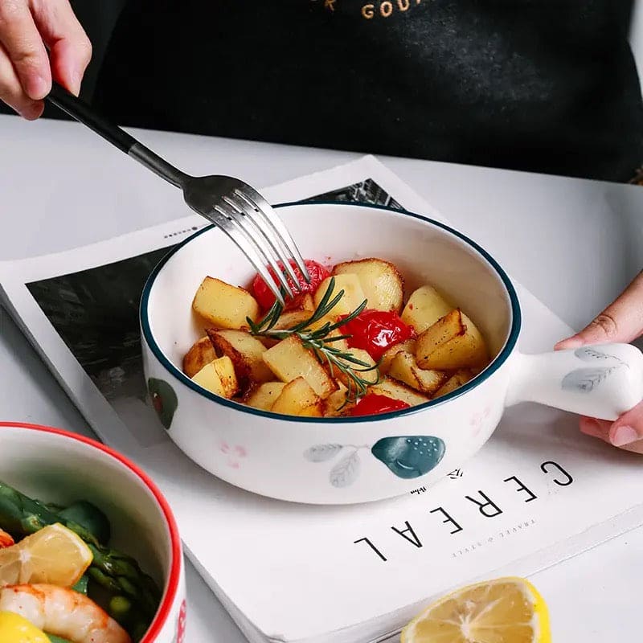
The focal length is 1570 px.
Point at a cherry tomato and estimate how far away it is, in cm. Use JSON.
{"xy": [305, 288], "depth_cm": 68.1}
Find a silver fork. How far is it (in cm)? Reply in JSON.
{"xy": [210, 201], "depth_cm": 67.3}
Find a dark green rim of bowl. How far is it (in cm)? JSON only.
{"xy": [341, 419], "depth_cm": 58.3}
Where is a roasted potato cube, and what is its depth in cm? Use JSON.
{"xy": [298, 366], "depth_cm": 63.1}
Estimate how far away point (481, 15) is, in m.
0.842
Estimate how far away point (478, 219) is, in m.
0.832
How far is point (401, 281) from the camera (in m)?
0.704
